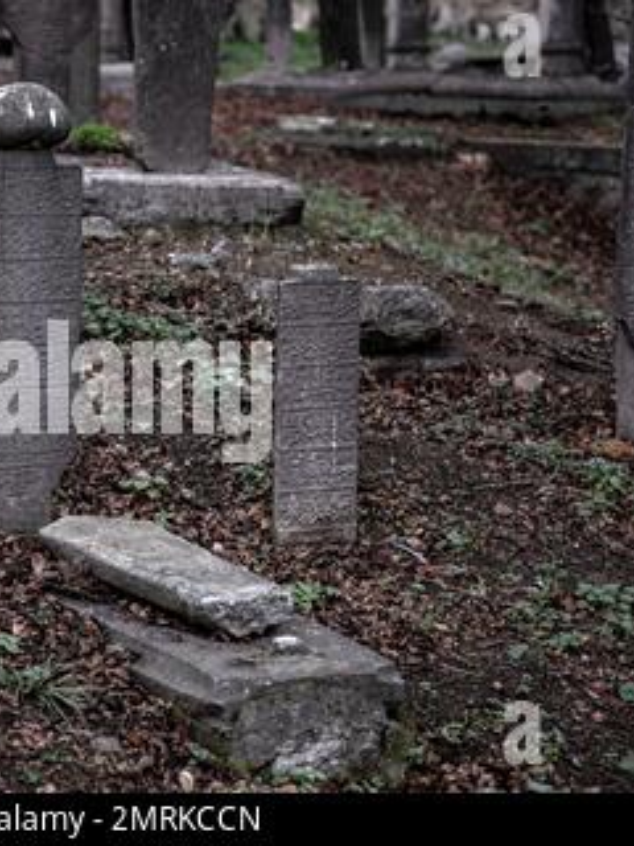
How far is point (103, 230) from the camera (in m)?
10.508
